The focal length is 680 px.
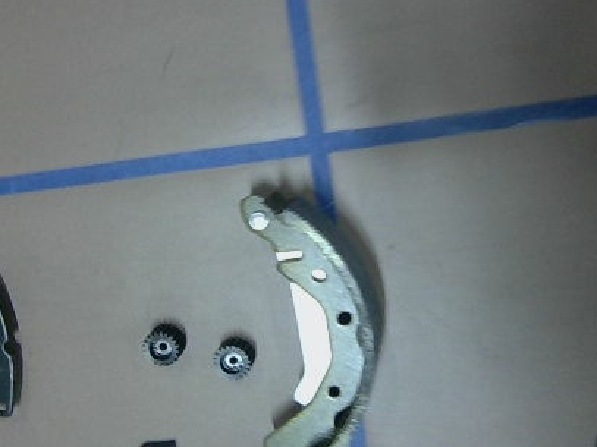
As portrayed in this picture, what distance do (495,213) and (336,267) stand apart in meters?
0.084

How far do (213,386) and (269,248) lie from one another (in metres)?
0.090

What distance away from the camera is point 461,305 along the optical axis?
1.151 feet

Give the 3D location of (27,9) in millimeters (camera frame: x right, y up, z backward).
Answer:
(-137, 108, -348)

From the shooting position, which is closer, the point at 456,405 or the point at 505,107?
the point at 505,107

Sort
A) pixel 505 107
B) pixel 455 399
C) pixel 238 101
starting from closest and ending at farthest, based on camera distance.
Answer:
1. pixel 505 107
2. pixel 238 101
3. pixel 455 399

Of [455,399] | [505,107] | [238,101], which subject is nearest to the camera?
[505,107]

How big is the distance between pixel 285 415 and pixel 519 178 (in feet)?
0.602

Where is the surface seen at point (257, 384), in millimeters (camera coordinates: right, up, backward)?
(-23, -90, -384)

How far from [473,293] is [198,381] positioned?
16.1 cm

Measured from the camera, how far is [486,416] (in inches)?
14.39

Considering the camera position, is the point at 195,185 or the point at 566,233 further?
the point at 195,185

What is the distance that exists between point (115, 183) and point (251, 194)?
74mm

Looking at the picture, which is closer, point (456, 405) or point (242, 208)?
point (242, 208)

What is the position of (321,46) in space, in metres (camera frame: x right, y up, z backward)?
(0.011, 0.086, -0.328)

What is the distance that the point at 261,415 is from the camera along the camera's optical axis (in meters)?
0.388

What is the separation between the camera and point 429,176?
0.336 metres

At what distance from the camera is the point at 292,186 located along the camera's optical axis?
0.350 metres

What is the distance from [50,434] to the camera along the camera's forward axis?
0.416 metres

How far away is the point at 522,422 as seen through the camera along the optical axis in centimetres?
36.3

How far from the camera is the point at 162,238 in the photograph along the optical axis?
0.369 metres

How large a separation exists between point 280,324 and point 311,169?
0.289 feet

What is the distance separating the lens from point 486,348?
0.355 metres
